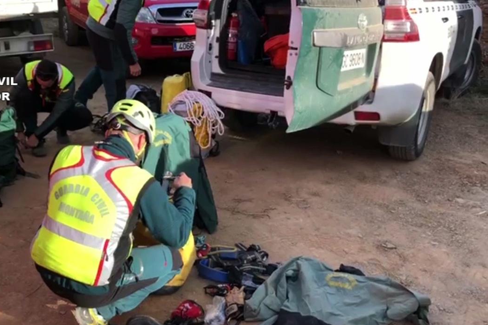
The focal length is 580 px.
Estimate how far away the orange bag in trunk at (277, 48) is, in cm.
523.4
